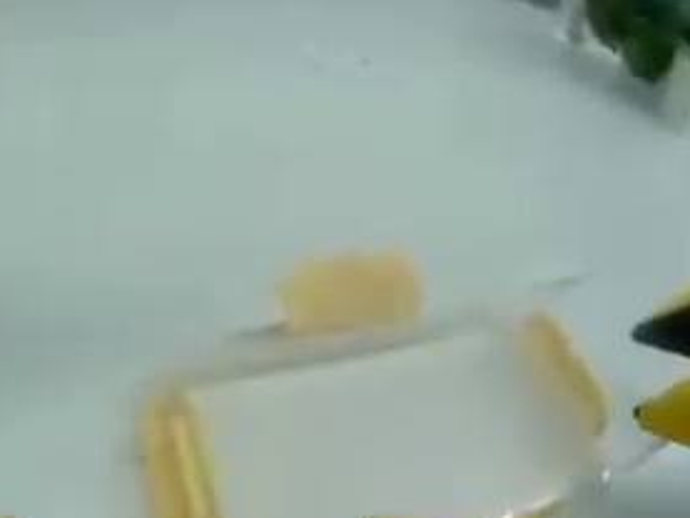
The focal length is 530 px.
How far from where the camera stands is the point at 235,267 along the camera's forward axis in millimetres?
255

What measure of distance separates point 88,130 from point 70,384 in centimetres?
21.9

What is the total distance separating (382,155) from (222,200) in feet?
0.44

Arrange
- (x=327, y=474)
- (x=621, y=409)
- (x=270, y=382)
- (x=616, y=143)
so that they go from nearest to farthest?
(x=327, y=474) → (x=270, y=382) → (x=621, y=409) → (x=616, y=143)

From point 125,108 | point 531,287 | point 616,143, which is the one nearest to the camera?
point 531,287

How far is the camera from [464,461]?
0.20 metres

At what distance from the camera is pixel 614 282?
326 mm

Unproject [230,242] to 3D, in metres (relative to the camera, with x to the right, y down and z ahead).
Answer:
(-0.059, -0.008, 0.268)

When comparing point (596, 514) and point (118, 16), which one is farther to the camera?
point (118, 16)

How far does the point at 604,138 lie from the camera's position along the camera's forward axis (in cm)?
55.3

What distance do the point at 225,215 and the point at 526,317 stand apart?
0.17m

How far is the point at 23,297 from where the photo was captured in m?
0.21

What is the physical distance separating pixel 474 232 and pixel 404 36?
0.44 meters

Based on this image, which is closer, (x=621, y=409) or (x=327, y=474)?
(x=327, y=474)

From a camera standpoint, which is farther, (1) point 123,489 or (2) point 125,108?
(2) point 125,108

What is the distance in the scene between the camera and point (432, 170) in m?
0.38

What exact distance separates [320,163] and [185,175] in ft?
0.30

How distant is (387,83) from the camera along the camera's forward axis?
0.50 m

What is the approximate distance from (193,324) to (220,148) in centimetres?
16.0

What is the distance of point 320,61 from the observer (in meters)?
0.52

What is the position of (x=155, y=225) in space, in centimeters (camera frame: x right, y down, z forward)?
(-9.9, -1.8, 26.7)

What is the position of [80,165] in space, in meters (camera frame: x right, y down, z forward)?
(-0.161, -0.060, 0.296)

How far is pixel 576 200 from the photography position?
0.40 m
